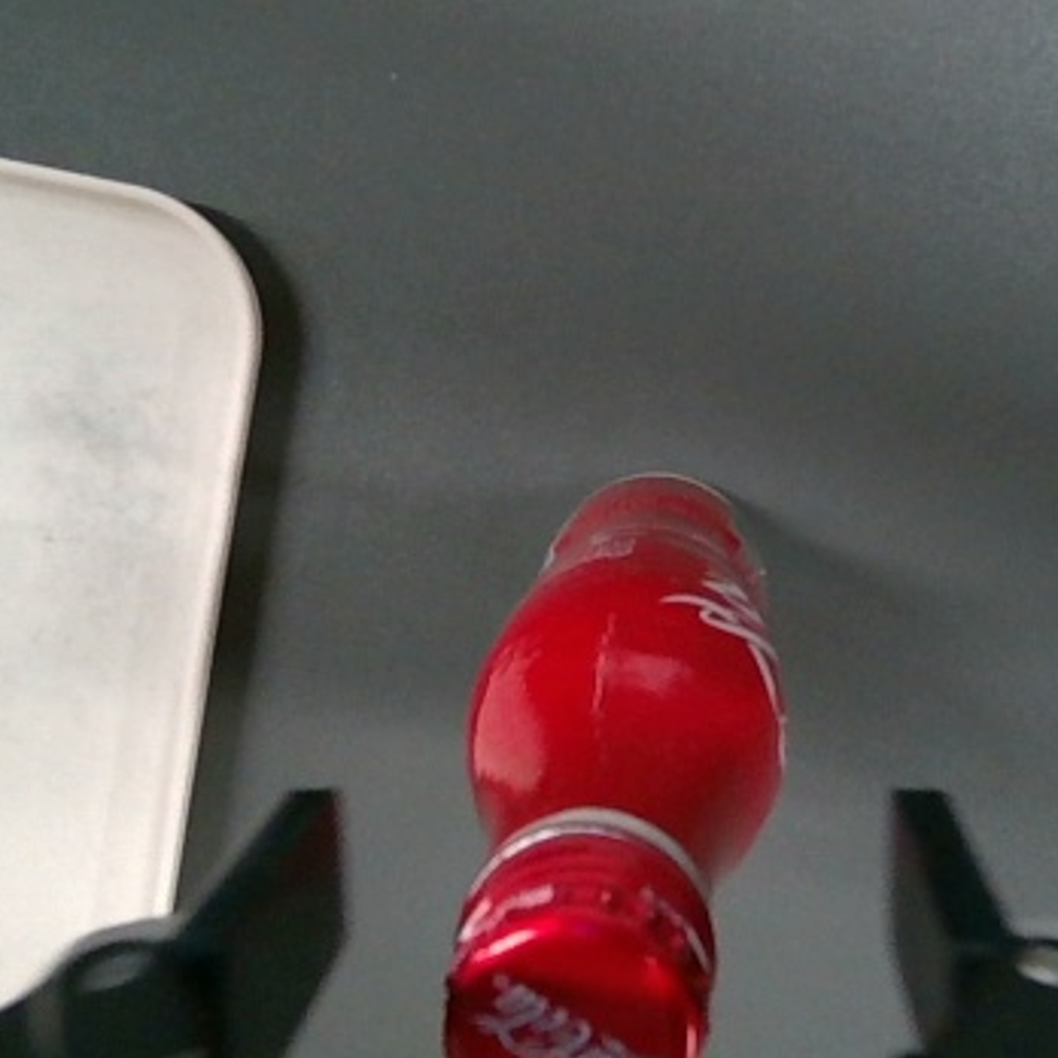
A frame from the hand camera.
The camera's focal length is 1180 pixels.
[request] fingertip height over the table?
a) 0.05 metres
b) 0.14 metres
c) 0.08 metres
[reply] b
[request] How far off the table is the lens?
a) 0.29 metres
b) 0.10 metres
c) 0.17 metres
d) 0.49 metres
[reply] a
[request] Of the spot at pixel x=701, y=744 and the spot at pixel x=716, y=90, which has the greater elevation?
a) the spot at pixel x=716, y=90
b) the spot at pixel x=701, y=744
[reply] b
